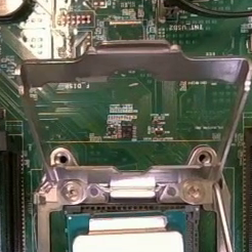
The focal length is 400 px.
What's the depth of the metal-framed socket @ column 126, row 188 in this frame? 15.2 centimetres
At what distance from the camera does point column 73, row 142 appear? 16.1 centimetres
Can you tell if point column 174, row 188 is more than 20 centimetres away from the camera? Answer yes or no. no
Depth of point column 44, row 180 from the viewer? 15.7 centimetres
